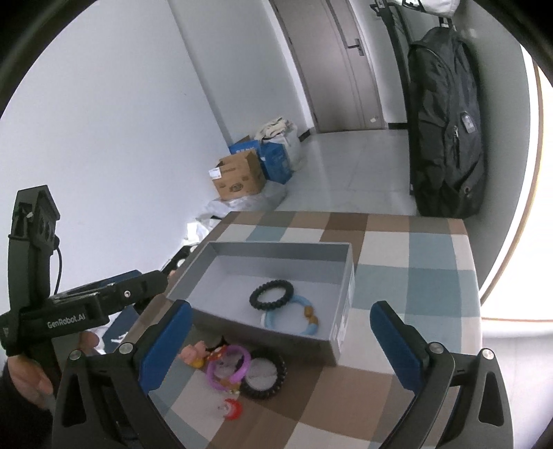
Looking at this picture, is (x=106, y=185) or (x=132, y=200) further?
(x=132, y=200)

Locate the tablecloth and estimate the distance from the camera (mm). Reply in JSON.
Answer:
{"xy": [415, 276], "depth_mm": 204}

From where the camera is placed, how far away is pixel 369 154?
1.515 metres

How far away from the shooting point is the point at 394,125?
73.13 inches

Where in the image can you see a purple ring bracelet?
(230, 368)

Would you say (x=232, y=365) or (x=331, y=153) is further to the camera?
(x=331, y=153)

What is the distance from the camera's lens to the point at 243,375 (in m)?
0.161

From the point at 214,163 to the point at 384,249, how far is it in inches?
49.34

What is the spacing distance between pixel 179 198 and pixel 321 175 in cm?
94.1

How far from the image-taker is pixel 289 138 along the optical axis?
1.449 metres

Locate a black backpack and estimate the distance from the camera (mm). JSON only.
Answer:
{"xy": [446, 131], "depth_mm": 260}

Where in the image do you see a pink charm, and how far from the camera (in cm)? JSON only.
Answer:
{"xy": [192, 352], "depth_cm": 19.3}

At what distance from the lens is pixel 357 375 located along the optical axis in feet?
0.493

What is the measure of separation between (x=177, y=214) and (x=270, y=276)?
1014 mm

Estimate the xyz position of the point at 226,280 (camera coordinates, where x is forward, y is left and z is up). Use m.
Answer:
(0.292, 0.079, -0.058)

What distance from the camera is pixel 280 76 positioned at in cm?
174.2

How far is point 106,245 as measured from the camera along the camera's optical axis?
2.472 ft

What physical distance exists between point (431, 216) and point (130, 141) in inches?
48.70

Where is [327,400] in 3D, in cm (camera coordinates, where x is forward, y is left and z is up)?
(14.1, -3.9, -13.7)

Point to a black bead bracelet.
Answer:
[271, 295]

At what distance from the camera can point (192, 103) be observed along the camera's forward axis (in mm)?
1019

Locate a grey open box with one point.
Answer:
(340,332)

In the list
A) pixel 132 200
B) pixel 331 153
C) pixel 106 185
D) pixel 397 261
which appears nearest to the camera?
pixel 397 261
